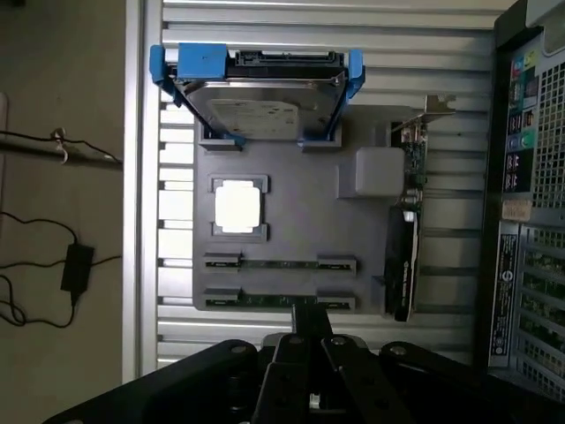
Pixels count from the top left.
Operator: How far from the camera would you say the grey holder at (x=300, y=221) is (cm)?
Robot: 34.3 cm.
Operator: How much distance separates the camera from the ram at (x=264, y=300) (cm)?
Robot: 34.6 cm.
Operator: Is point (x=442, y=215) more distant from the camera than 20 cm? (yes/no)
Robot: Yes.
